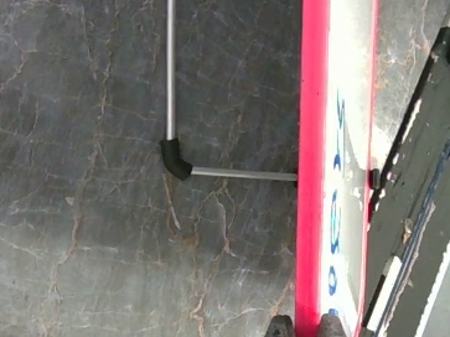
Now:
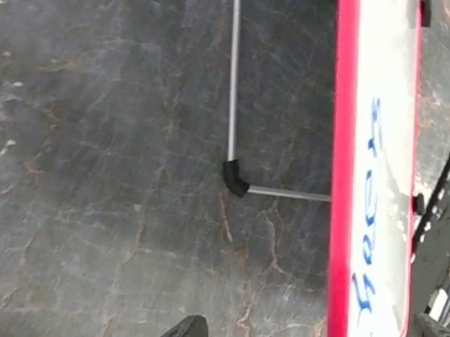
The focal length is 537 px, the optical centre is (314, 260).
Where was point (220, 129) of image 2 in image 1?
[159, 104]
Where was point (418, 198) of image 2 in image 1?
[373, 166]
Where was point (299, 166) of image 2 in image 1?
[249, 140]
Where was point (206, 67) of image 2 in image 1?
[139, 31]
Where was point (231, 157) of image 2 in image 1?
[170, 136]
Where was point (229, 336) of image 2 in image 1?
[182, 329]
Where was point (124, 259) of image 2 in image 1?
[60, 260]
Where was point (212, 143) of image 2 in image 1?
[152, 120]
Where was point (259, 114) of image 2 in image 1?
[203, 83]
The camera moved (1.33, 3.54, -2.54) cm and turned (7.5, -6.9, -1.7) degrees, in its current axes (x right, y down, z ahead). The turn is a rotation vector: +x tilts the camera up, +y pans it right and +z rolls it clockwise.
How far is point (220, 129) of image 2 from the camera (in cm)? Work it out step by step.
Match in image 1: (159, 104)
Lens distortion: small
With the camera's turn undone = (159, 104) rotated by (-7.5, 6.9, 1.7) degrees = (234, 178)
Shift in y = 178 − 129 = 49 px
Pixels from centre = 178 − 260 = -82 px
Depth = (focal length × move down − pixels from centre × move ahead) ÷ shift = (537 × 3.54 − (-82) × (-2.54)) ÷ 49 = (1900.98 − 208.28) ÷ 49 = 1692.7 ÷ 49 = 34.5 cm
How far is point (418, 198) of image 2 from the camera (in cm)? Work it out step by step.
Match in image 1: (373, 166)
Lens distortion: small
With the camera's turn undone = (373, 166) rotated by (-7.5, 6.9, 1.7) degrees = (440, 239)
Shift in y = 239 − 198 = 41 px
Pixels from centre = 239 − 260 = -21 px
Depth = (focal length × move down − pixels from centre × move ahead) ÷ shift = (537 × 3.54 − (-21) × (-2.54)) ÷ 41 = (1900.98 − 53.34) ÷ 41 = 1847.64 ÷ 41 = 45.1 cm
